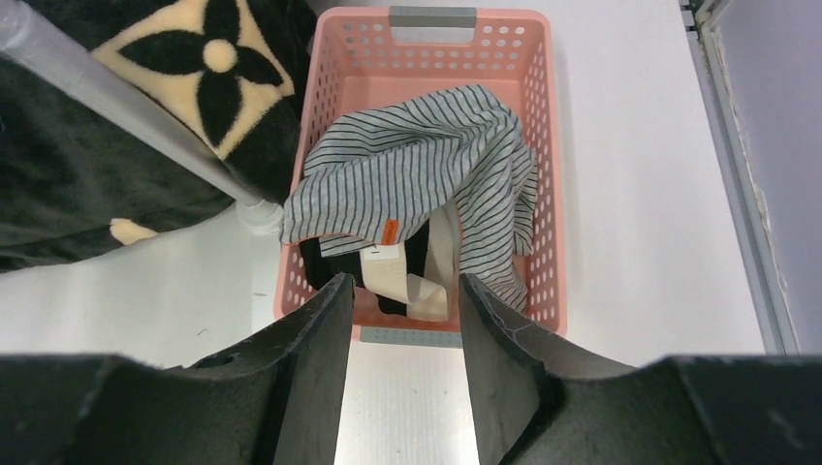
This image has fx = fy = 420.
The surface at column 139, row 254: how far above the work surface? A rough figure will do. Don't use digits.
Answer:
Zero millimetres.
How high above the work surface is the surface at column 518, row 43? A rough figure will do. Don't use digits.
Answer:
Fifty-five millimetres.
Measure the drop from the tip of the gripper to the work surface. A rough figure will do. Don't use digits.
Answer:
Two hundred forty millimetres.
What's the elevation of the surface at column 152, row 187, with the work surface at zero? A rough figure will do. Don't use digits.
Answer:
Ninety-one millimetres.
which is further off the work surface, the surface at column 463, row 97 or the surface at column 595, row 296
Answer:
The surface at column 463, row 97.
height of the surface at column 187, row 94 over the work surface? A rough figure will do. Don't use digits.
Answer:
One hundred sixty-three millimetres.
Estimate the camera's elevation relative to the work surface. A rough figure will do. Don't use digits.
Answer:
Three hundred eighty-eight millimetres.
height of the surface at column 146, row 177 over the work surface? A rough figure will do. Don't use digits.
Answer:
One hundred six millimetres.
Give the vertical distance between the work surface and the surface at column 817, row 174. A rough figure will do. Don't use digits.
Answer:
Twenty millimetres.
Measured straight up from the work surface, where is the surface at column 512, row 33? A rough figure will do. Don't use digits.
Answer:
Sixty-five millimetres.
